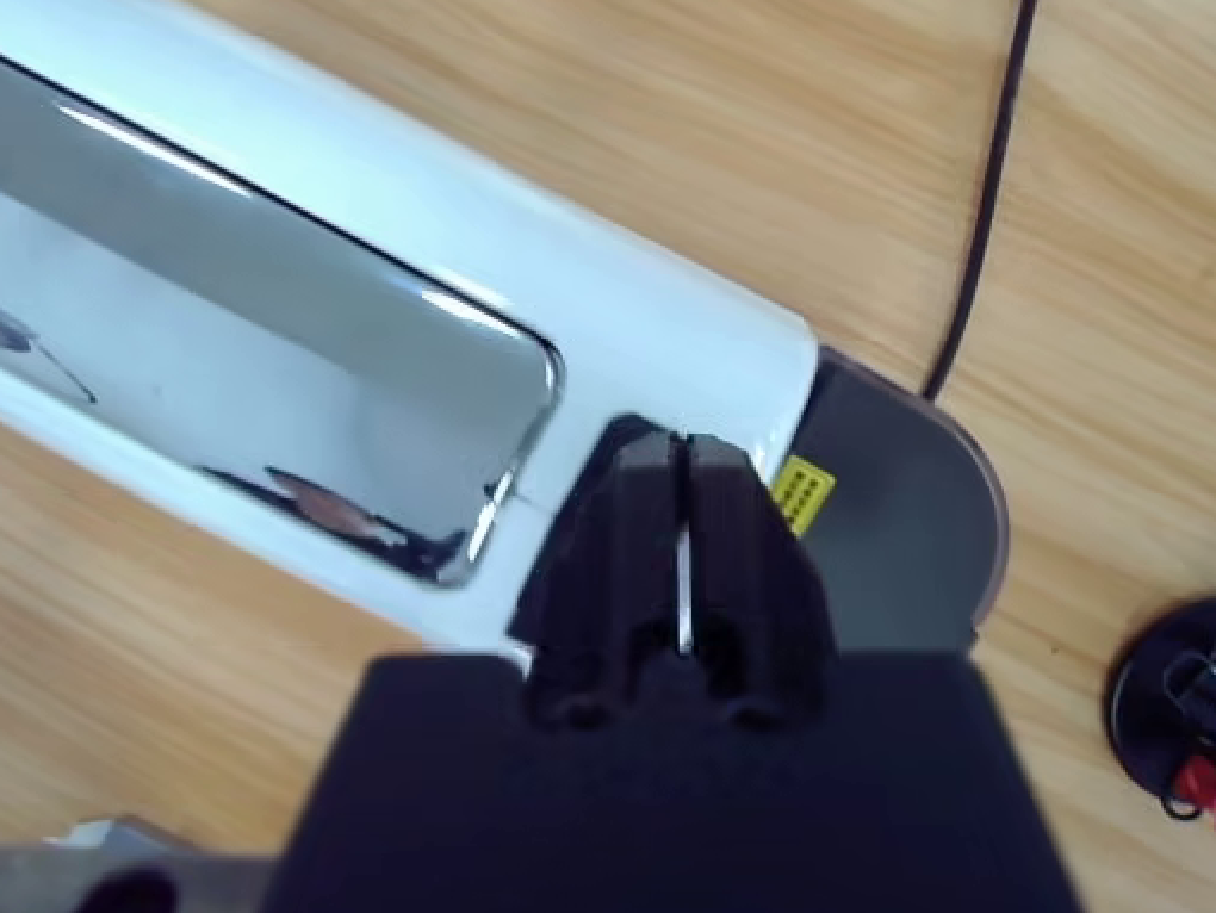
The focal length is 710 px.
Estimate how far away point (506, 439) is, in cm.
12.3
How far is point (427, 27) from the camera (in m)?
0.313
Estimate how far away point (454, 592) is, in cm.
13.0
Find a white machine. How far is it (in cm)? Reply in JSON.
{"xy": [234, 287], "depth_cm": 12.1}
